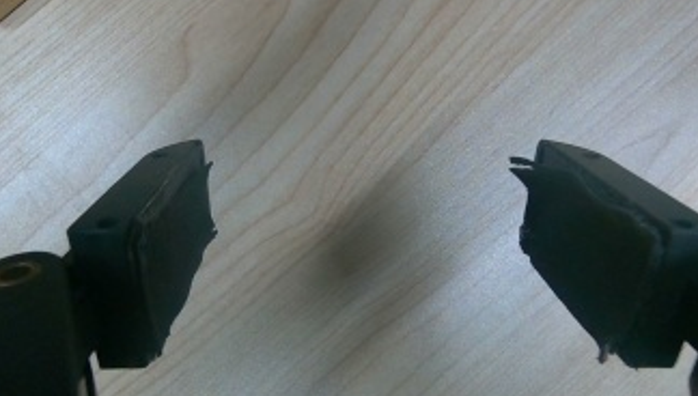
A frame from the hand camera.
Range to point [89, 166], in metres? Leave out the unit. 0.153
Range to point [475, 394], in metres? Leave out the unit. 0.151
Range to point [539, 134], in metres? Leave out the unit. 0.156
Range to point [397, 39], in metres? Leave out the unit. 0.156
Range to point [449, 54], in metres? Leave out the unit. 0.156
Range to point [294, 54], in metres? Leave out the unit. 0.156
